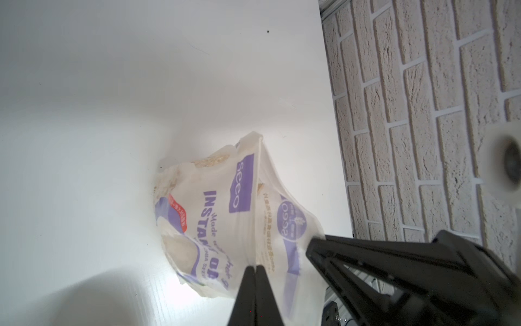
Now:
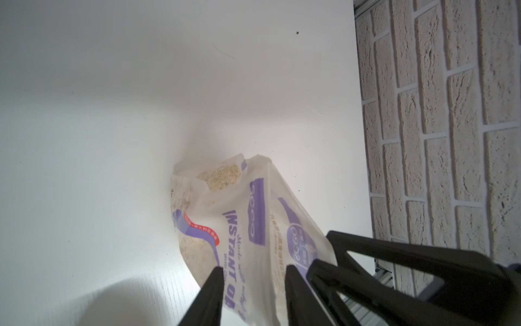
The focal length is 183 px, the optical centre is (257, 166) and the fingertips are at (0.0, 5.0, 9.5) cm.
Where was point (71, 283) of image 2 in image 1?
[45, 278]
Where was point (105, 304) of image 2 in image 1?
[82, 297]
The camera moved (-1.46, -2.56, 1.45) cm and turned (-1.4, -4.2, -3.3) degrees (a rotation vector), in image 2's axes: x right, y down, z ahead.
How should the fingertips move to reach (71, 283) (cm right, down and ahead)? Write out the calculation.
In image 1: (45, 278)
Lens distortion: small
Without the rotation = (45, 278) rotated by (1.4, 4.2, 3.3) degrees = (71, 253)
Parallax in y = 253 - 283 = -30 px
Pixels from centre = 253 - 166 = 87 px
Depth = (focal length * move down - pixels from centre * move ahead) / parallax = (183 * (-2.56) - 87 * 1.45) / (-30) = (-468.48 - 126.15) / (-30) = -594.63 / (-30) = 19.8 cm
Right of the camera ≈ -20.2 cm
Down from the camera ≈ 11.9 cm
Offset = (right, down, depth) - fingertips = (-20.2, 11.9, 19.8) - (0.0, 5.0, 9.5) = (-20.2, 6.9, 10.3) cm
Between the fingers? no
